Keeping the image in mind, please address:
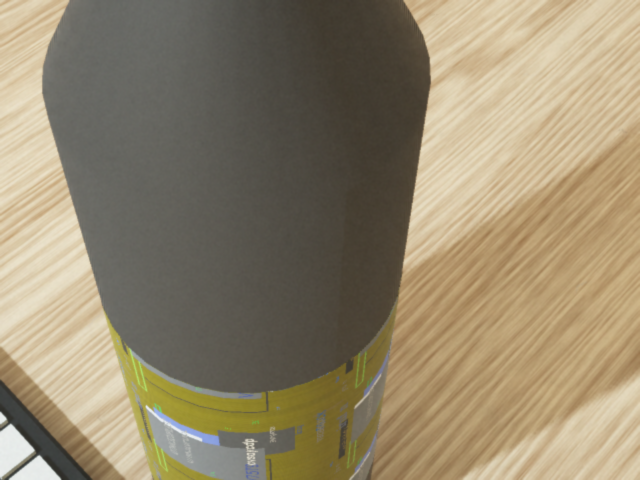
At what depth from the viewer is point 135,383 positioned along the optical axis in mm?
299

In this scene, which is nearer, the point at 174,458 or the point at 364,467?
the point at 174,458

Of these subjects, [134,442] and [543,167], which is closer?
[134,442]

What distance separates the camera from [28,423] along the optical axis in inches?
16.45

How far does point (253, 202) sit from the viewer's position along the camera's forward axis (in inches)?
8.15

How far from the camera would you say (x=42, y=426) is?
1.374 feet

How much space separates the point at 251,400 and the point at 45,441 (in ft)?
0.56

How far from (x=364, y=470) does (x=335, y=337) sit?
0.401ft

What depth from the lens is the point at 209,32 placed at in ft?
0.63

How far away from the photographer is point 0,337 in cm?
45.7

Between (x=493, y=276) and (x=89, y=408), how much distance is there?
19.2cm

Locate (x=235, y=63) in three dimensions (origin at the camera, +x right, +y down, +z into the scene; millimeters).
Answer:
(-16, -33, 194)

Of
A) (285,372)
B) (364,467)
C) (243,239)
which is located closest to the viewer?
(243,239)

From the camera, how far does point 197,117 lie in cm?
19.9

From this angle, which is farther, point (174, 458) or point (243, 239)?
point (174, 458)

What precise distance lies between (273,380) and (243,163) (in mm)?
82

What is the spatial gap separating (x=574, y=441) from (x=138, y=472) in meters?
0.18

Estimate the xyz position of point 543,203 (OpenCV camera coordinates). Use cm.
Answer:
(11.0, -1.8, 50.6)

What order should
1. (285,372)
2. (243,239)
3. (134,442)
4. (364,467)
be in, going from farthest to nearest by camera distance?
(134,442) > (364,467) > (285,372) > (243,239)

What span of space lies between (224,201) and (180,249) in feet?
0.06

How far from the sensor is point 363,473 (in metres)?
0.37

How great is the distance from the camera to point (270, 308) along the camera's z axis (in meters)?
0.24

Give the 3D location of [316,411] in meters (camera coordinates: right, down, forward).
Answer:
(-0.001, 0.048, 0.290)
